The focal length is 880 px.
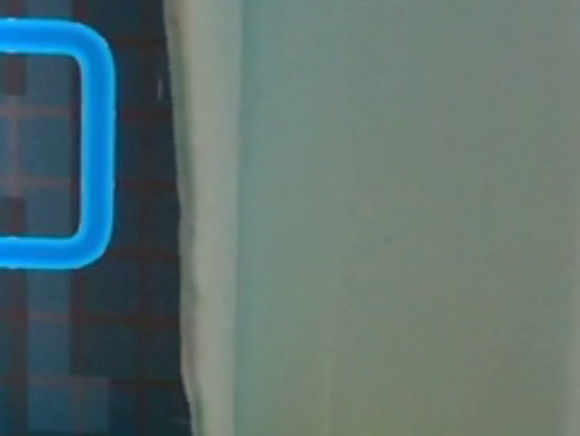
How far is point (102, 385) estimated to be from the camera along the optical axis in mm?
488

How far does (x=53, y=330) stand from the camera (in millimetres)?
479

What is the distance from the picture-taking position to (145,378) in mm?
488

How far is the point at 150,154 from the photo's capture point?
0.46m

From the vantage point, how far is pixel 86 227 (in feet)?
1.54

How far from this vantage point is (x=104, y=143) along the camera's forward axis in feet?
1.51

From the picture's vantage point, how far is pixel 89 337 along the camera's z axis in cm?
48.2

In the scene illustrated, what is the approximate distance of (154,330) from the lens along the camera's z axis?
1.581 feet

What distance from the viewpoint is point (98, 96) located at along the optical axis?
0.45 meters
